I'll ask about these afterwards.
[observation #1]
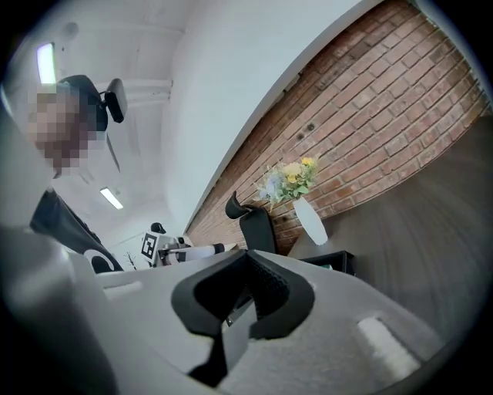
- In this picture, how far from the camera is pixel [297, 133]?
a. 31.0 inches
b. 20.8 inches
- b.
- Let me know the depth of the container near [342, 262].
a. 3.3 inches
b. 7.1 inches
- b.
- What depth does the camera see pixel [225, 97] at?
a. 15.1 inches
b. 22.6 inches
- b.
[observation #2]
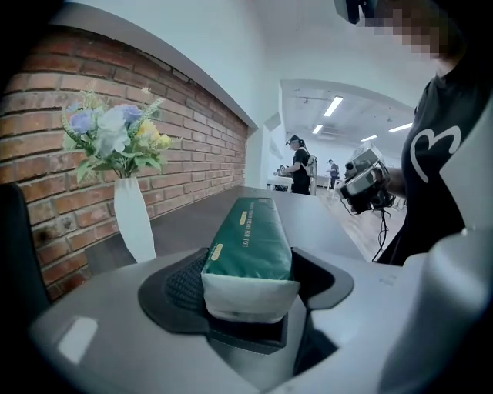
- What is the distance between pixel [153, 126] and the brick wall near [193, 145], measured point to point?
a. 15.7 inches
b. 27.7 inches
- a.
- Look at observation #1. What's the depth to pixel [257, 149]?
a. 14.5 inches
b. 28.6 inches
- b.
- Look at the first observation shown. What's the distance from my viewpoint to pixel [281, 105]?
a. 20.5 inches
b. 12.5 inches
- a.
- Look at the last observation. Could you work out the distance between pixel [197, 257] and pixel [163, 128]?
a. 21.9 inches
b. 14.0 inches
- a.
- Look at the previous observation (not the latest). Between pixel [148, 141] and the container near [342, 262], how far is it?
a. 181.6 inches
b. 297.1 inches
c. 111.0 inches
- c.
